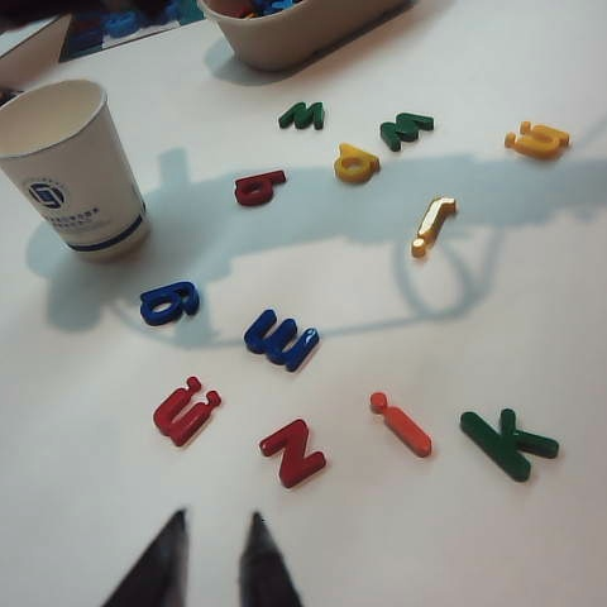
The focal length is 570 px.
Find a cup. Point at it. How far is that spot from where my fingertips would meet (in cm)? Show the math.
Where the fingertips would meet: pixel (216, 535), depth ≈ 9.5 cm
Cup: pixel (91, 202), depth ≈ 31.7 cm
Forward = object depth - fingertip depth = 31.7 - 9.5 = 22.2 cm
Right of the fingertips ≈ -9.0 cm
Down from the fingertips ≈ -9.4 cm
Total distance = sqrt(forward^2 + right^2 + down^2) = sqrt(22.2^2 + (-9.0)^2 + (-9.4)^2) = 25.7 cm
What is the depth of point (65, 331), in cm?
32.0
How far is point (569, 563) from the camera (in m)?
0.190
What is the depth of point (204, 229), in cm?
35.1
